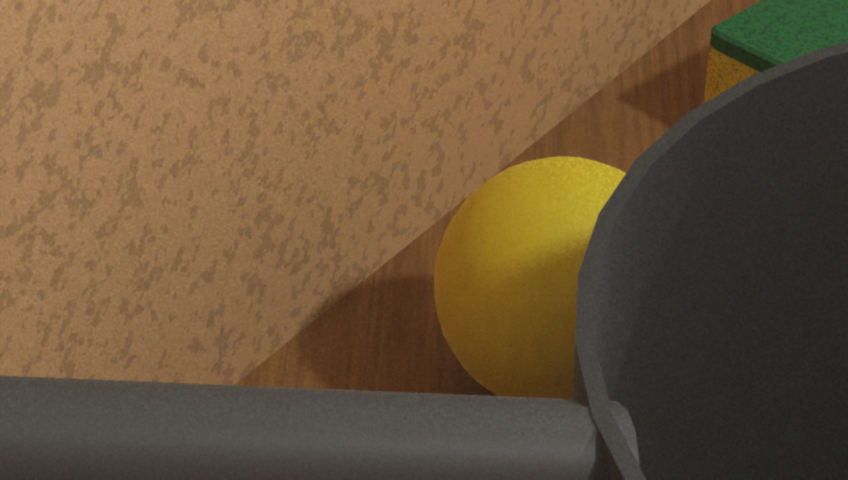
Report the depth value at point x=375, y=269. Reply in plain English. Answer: It's roughly 55.6 centimetres from the lens.
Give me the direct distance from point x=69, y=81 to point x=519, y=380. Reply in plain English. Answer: approx 12.1 centimetres
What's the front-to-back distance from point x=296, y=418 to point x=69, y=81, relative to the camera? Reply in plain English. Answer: It's 10.7 centimetres farther away.
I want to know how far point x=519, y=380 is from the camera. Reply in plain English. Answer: Depth: 48.9 centimetres.
